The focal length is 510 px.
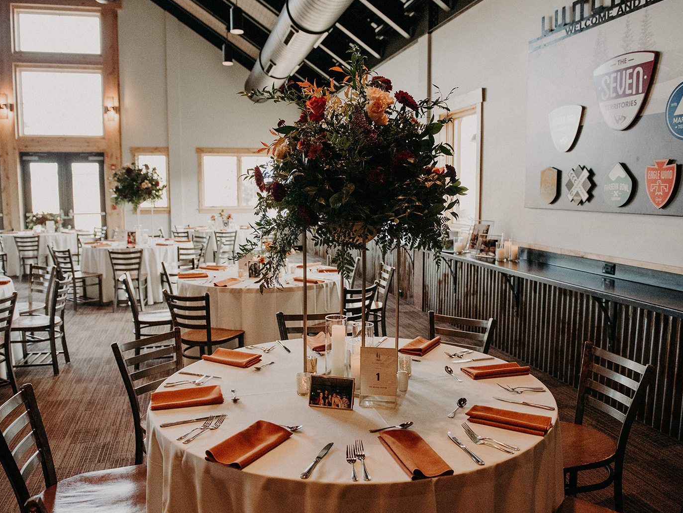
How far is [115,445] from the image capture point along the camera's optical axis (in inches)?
125

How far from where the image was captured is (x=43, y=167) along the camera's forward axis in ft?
38.2

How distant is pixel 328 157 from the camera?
5.91 ft

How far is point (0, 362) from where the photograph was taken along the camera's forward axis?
406 cm

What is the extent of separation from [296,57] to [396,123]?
5.65m

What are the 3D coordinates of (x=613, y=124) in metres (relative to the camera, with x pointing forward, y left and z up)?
(3.98, -2.07, 1.01)

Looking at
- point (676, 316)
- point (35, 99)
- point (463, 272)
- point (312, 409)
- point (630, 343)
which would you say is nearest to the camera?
point (312, 409)

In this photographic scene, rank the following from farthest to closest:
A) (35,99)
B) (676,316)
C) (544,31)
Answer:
1. (35,99)
2. (544,31)
3. (676,316)

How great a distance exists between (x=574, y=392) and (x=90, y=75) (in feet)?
39.9

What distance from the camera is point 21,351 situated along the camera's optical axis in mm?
4637

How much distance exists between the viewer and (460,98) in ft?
20.7

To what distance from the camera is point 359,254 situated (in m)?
8.01

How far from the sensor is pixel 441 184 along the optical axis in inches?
73.8

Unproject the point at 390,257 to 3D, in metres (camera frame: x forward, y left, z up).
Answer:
(7.94, -0.75, -0.02)

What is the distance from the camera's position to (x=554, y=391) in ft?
13.1

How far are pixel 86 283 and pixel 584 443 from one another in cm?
701

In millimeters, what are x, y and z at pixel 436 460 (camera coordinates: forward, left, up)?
(1477, -270, -584)

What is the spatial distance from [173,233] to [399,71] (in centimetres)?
529

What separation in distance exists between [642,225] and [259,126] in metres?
10.2

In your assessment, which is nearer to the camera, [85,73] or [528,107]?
[528,107]

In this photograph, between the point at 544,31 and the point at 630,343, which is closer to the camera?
the point at 630,343

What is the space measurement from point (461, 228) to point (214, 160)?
7.76m
